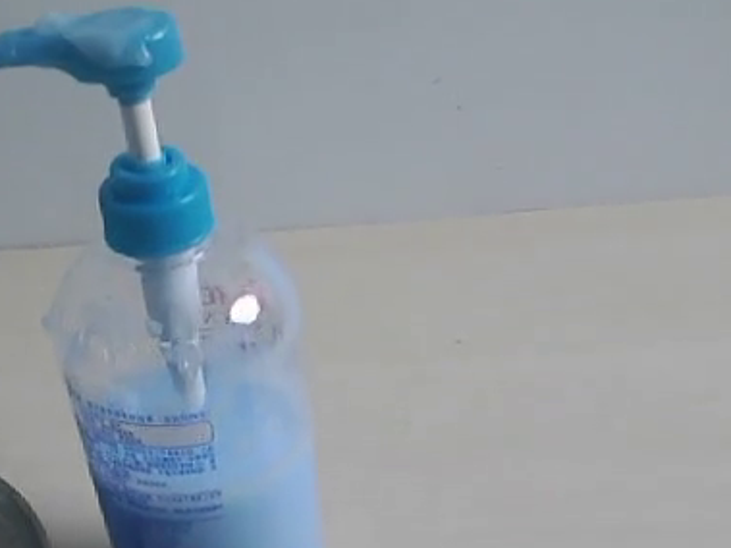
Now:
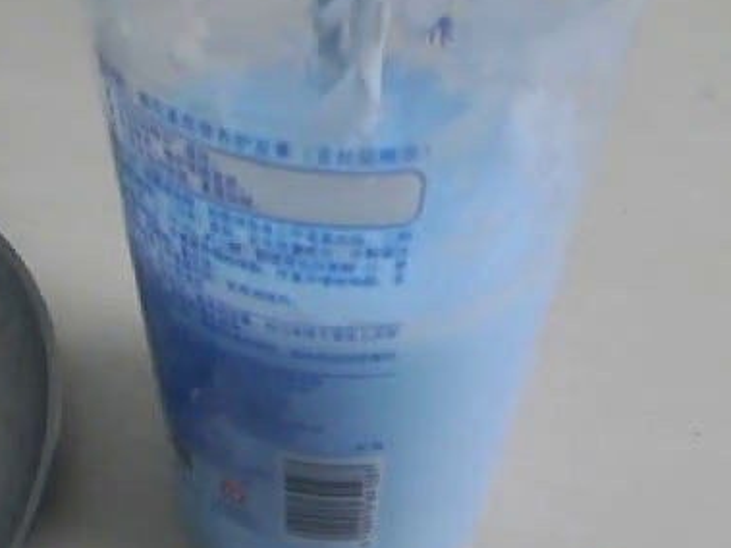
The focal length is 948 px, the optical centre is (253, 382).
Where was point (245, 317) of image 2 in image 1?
[148, 496]
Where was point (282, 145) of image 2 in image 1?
[149, 416]
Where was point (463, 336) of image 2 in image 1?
[256, 492]
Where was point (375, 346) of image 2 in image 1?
[212, 502]
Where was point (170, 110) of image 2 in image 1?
[101, 407]
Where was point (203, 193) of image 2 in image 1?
[120, 440]
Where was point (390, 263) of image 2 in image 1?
[208, 460]
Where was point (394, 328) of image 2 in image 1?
[219, 491]
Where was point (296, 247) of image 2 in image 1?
[164, 459]
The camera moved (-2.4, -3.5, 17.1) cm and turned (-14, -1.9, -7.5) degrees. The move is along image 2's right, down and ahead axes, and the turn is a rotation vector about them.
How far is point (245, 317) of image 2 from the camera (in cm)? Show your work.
Match in image 1: (148, 496)
Lens distortion: small
Corrected for the turn = (148, 496) rotated by (14, 1.9, 7.5) degrees = (181, 251)
Shift in y = 251 − 317 = -66 px
Pixels from centre = 251 − 382 = -131 px
Depth = (focal length × move down − pixels from centre × move ahead) ÷ shift = (948 × (-3.5) − (-131) × 17.1) ÷ (-66) = (-3318 − (-2240.1)) ÷ (-66) = -1077.9 ÷ (-66) = 16.3 cm
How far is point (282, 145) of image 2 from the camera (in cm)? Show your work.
Match in image 1: (149, 416)
Lens distortion: small
Corrected for the turn = (149, 416) rotated by (14, 1.9, 7.5) degrees = (191, 170)
Shift in x = 191 − 282 = -91 px
Pixels from centre = 191 − 253 = -62 px
Depth = (focal length × move right − pixels from centre × move ahead) ÷ shift = (948 × (-2.4) − (-62) × 17.1) ÷ (-91) = (-2275.2 − (-1060.2)) ÷ (-91) = -1215 ÷ (-91) = 13.4 cm
